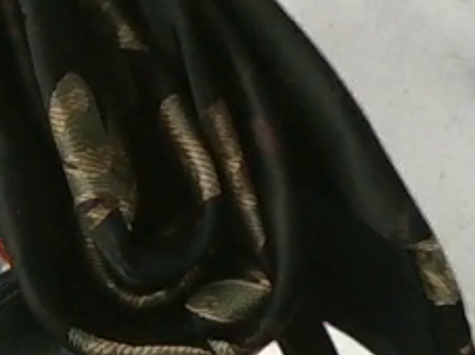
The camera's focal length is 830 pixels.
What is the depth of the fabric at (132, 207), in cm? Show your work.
Actual size ≈ 5.7 cm
Opposite edges: (19, 274), (344, 85)
Size in the image = √((344 − 19)² + (274 − 85)²) = 376 px
Distance = focal length × actual size ÷ size in the image = 830 × 5.7 ÷ 376 = 12.6 cm
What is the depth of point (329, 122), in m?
0.128
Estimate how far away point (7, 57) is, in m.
0.128
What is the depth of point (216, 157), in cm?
12.7
